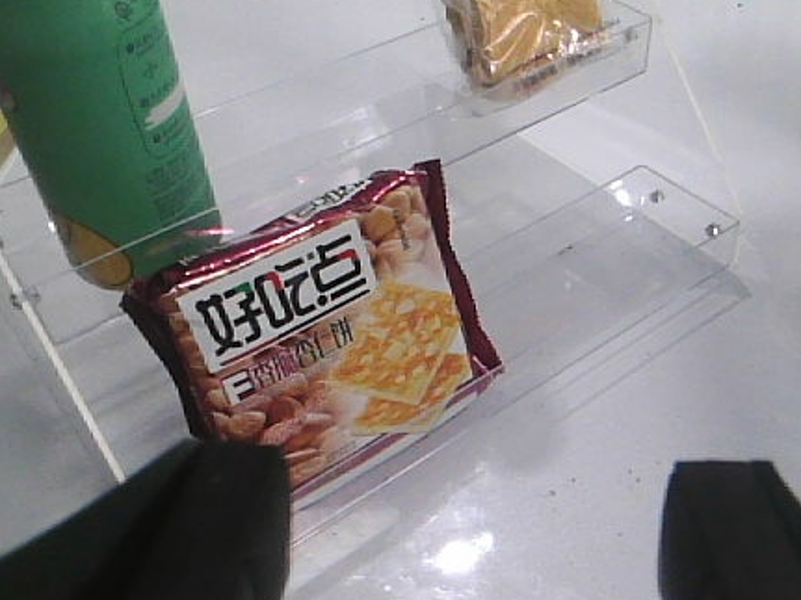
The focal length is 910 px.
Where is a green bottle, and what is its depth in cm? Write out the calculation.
Location: (64, 8)
Edge pixels: (3, 108), (169, 37)
Size in the image = sqrt((169 - 3)^2 + (108 - 37)^2) = 181 px
True size: about 6.3 cm
Distance = focal length * true size / size in the image = 910 * 6.3 / 181 = 31.7 cm
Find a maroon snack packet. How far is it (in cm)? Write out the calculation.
Location: (324, 339)
Edge pixels: (183, 406), (463, 277)
Size in the image = sqrt((463 - 183)^2 + (406 - 277)^2) = 308 px
True size: about 13.7 cm
Distance = focal length * true size / size in the image = 910 * 13.7 / 308 = 40.5 cm
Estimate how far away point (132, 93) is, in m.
0.33
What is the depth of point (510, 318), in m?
0.51
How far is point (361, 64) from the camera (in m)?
0.74
